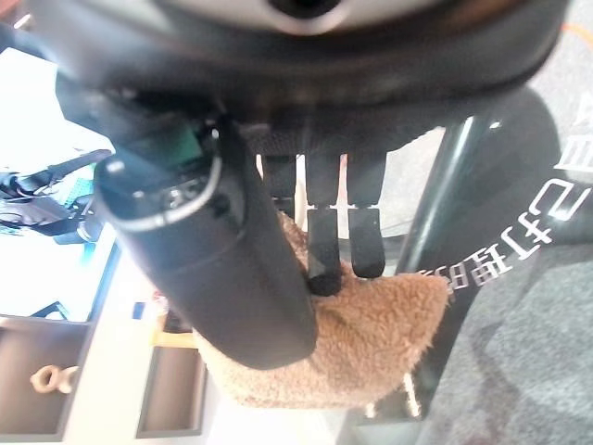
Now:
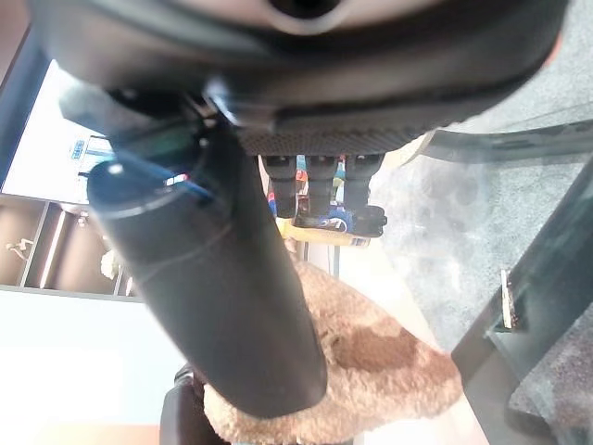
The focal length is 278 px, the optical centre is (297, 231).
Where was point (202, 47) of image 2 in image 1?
on the gripper
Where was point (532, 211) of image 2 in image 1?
hidden
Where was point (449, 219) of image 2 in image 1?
hidden
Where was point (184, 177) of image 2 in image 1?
moved
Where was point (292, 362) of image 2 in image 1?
moved
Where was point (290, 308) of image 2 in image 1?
moved
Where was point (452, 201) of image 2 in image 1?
hidden
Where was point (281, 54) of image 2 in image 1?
on the gripper
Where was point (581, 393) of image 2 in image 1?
out of view
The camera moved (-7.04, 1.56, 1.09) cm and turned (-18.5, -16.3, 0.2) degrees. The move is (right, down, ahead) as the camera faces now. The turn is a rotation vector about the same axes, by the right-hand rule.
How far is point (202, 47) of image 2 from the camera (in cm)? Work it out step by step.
In image 1: it moves with the camera, so can't triangulate
Depth by eye ≈ 4.5 cm
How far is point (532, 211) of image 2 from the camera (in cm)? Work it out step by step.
In image 1: hidden, so can't triangulate
Depth by eye ≈ 59.1 cm
